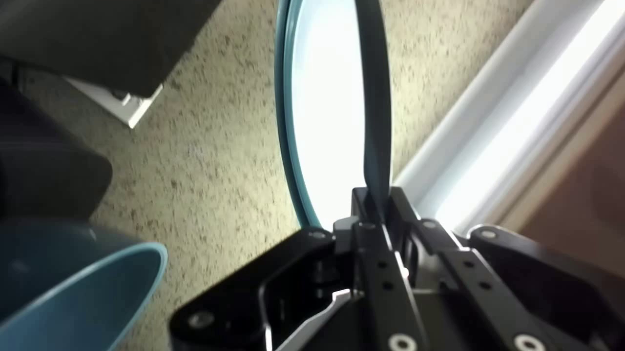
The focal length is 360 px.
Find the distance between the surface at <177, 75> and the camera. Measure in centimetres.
about 47.5 centimetres
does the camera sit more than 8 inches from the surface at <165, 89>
yes
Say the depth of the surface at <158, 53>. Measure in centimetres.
about 39.6 centimetres
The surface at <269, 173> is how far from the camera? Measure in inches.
about 18.9 inches
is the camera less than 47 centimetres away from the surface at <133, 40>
yes
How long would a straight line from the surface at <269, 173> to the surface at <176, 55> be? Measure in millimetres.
about 184 millimetres
